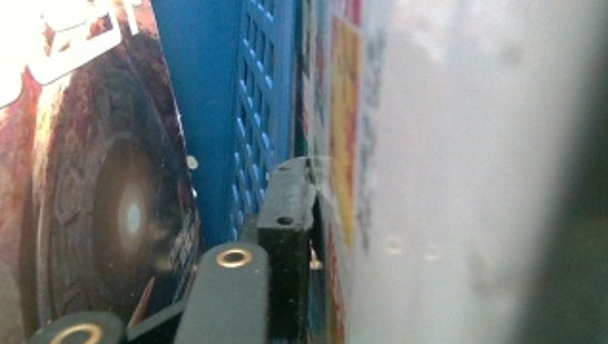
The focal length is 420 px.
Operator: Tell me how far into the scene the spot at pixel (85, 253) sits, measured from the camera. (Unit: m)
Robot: Close to 0.103 m.
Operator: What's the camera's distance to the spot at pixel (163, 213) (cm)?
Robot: Depth: 16.0 cm.
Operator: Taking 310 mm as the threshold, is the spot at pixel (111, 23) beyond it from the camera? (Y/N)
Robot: N
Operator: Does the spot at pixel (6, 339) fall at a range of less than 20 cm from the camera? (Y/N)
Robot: Y
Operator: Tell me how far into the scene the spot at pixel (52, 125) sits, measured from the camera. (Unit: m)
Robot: Looks like 0.091 m.
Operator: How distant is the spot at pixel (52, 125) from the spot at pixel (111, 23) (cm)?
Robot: Roughly 5.1 cm in a straight line.
